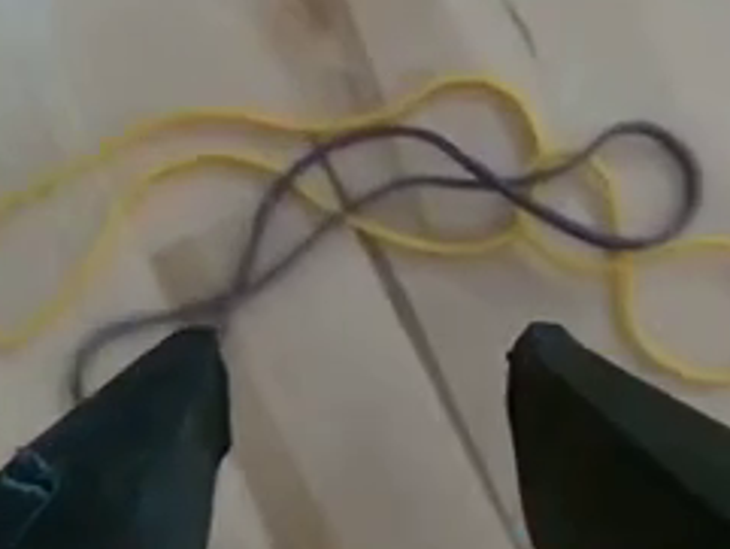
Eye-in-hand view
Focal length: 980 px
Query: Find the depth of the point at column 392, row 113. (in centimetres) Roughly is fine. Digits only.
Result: 22
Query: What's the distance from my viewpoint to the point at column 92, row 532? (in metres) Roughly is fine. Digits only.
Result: 0.06
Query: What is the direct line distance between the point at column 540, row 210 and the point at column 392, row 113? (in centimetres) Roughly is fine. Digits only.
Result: 4
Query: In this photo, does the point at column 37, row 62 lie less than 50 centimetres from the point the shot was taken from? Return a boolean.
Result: true
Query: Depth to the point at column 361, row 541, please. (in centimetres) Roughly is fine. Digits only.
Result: 20
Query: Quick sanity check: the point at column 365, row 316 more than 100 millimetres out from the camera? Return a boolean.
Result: true
